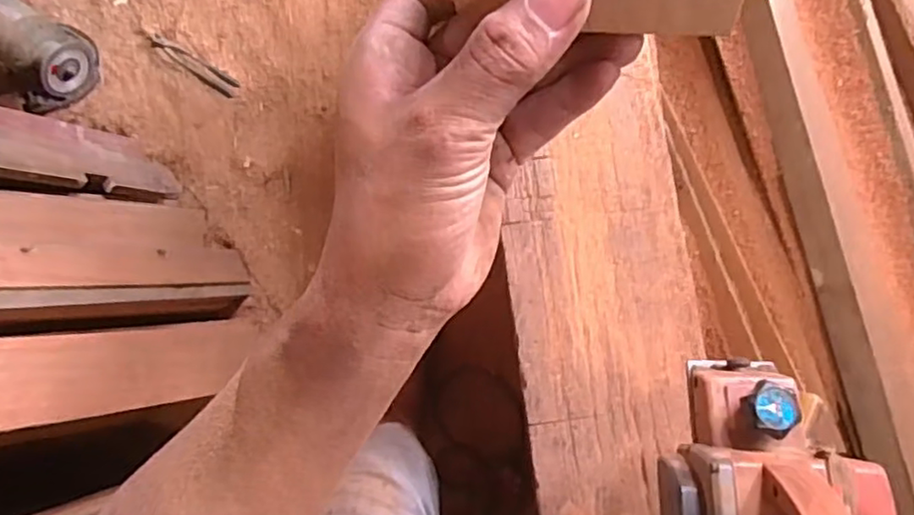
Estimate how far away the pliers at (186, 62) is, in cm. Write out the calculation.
Edges: (140, 28), (236, 89)
Actual size across the view ≈ 26.0 cm
Size in the image = sqrt((236 - 140)^2 + (89 - 28)^2) = 114 px
Focal length ≈ 650 px
Distance from the camera = focal length * actual size / size in the image = 650 * 26.0 / 114 = 148.2 cm
